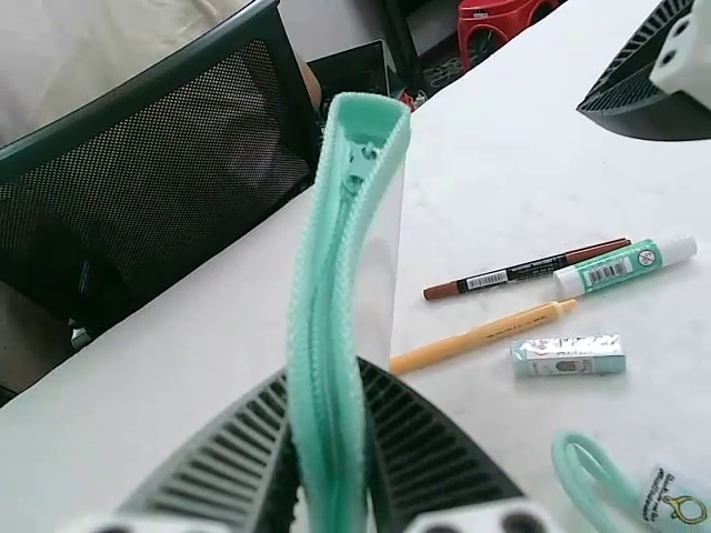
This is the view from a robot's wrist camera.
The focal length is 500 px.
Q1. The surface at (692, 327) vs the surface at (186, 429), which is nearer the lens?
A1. The surface at (692, 327)

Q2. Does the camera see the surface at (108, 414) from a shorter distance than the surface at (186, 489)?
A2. No

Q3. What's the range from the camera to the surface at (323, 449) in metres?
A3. Approx. 0.100 meters

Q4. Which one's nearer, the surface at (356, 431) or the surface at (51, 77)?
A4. The surface at (356, 431)

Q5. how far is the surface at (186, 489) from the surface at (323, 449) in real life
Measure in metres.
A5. Approx. 0.027 meters

